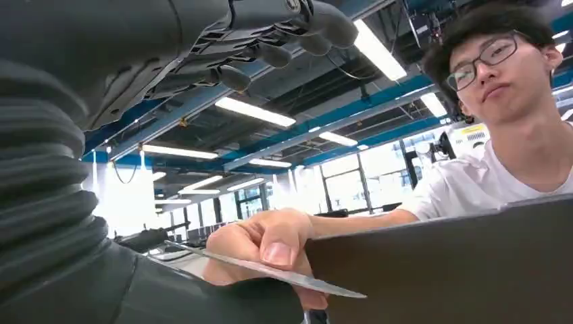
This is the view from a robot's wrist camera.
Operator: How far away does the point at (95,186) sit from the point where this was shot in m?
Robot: 3.7 m
